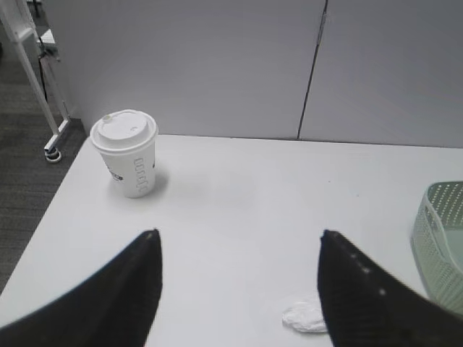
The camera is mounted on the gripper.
<question>The white paper cup — how long is it? Reply in plain English.</question>
<answer>I make the white paper cup about 122 mm.</answer>
<question>Let's figure out how wide the white paper cup is. Reply in plain English.</question>
<answer>Roughly 77 mm.</answer>
<question>depth of the white paper cup
Reply in plain English.</question>
<answer>Estimated at 471 mm.</answer>
